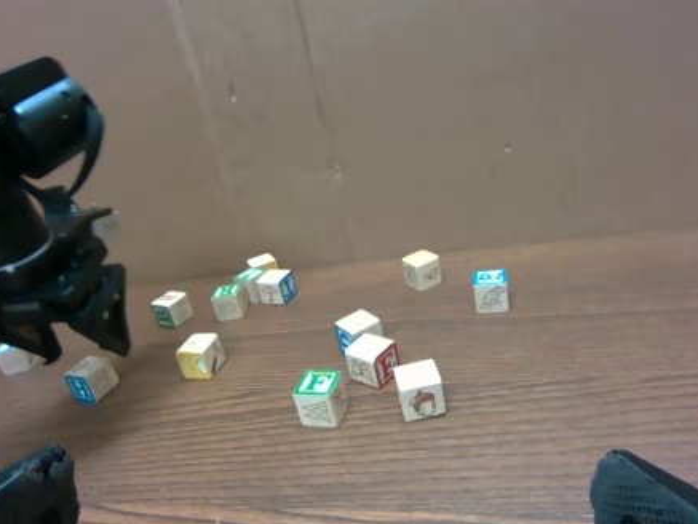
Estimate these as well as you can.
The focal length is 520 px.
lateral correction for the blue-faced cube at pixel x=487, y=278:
right
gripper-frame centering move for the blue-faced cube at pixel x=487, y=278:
right: 12.8 cm, down: 12.2 cm
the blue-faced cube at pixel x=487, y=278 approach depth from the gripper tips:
36.8 cm
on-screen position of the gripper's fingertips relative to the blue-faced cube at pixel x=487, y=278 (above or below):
below
